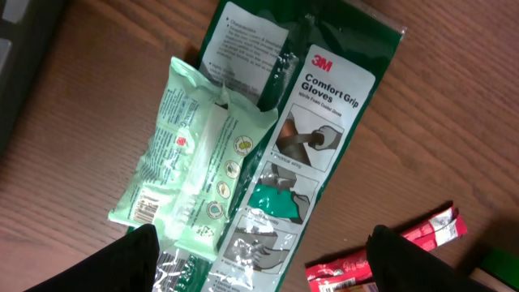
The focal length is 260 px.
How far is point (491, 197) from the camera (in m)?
0.250
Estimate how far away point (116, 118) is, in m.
0.202
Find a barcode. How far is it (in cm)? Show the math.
Position in the image: (147, 207)
Opposite edges: (136, 207), (155, 213)
Span in pixels = √((155 − 136)² + (213 − 207)²) = 20 px
True span ≈ 1.3 cm
Depth = focal length × true span ÷ span in pixels = 260 × 1.3 ÷ 20 = 16.9 cm
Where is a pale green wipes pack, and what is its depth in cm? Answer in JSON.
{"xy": [190, 165], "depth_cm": 17.8}
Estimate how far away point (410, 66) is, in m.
0.222
